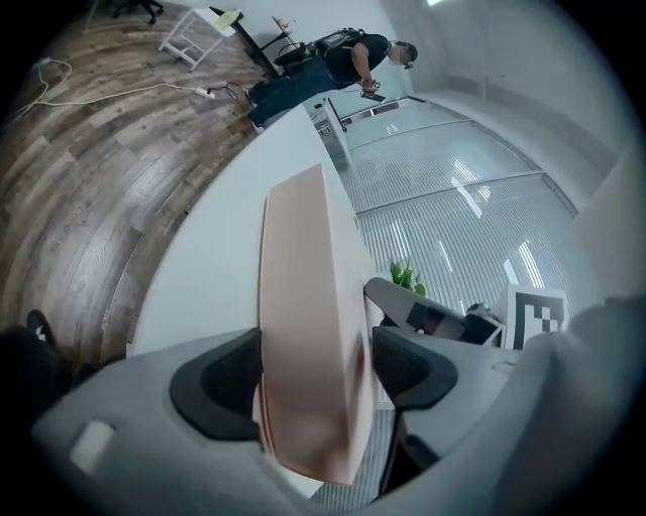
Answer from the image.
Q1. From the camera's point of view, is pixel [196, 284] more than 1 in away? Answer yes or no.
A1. yes

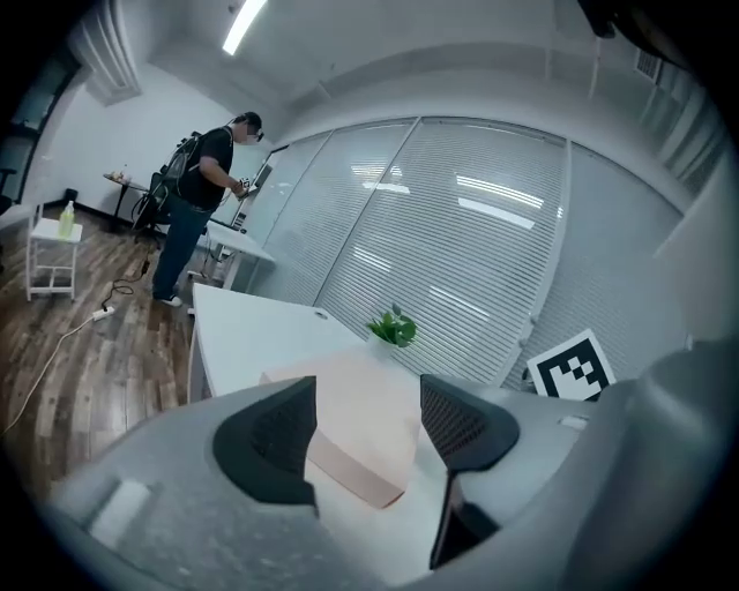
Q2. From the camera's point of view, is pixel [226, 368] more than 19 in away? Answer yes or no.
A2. no

